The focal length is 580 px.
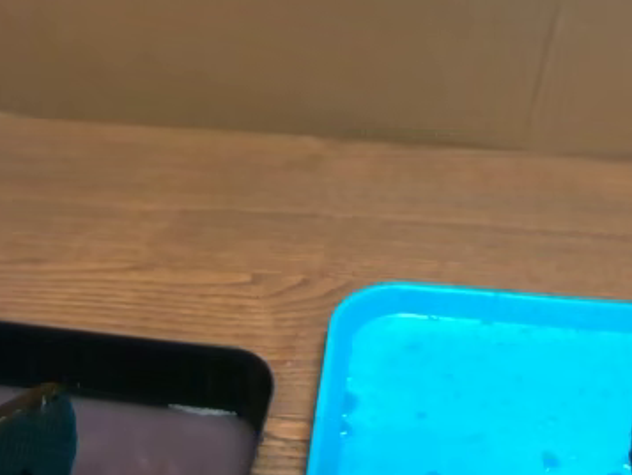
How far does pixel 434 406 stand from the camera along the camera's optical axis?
30.8 centimetres

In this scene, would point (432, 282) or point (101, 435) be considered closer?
point (101, 435)

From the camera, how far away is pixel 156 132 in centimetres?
61.5

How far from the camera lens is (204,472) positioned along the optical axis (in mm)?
274

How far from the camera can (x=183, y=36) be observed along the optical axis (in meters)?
0.584

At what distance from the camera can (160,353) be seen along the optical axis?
11.47 inches

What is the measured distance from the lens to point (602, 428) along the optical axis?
11.64 inches

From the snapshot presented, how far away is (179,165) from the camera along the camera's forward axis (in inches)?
21.72

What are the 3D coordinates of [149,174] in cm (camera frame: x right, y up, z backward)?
(-15.0, 5.8, -53.2)

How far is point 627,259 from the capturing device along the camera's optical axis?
434 mm

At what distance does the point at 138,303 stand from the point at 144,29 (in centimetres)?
33.4

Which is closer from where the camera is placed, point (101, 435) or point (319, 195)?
point (101, 435)

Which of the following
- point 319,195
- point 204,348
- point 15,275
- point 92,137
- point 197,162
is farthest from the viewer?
point 92,137

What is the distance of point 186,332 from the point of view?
0.359 m

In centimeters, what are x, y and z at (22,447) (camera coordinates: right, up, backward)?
(-4.1, -2.9, -8.4)

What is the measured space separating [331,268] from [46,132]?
1.217 feet

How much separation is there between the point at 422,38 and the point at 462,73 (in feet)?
0.180

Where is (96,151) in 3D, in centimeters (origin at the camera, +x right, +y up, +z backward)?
(-21.4, 8.5, -57.4)

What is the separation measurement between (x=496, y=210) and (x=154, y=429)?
33.2cm

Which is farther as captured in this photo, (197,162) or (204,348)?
(197,162)

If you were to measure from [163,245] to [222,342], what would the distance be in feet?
0.390

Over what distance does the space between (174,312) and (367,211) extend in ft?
0.614

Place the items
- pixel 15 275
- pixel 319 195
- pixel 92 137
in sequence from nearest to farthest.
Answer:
pixel 15 275
pixel 319 195
pixel 92 137
